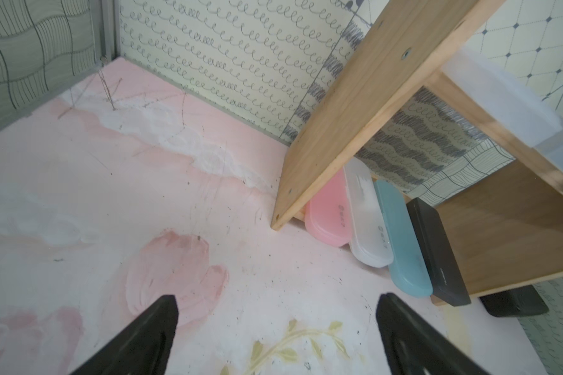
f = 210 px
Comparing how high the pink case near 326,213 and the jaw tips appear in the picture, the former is higher.
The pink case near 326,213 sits 23.4cm from the gripper's fingertips.
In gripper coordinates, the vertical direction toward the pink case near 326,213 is down.
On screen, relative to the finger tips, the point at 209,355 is lower.
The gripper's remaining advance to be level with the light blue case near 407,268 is 18.1cm.
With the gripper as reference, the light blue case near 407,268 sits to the right.
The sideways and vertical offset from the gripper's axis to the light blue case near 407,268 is 20.4cm to the right and 17.3cm down.
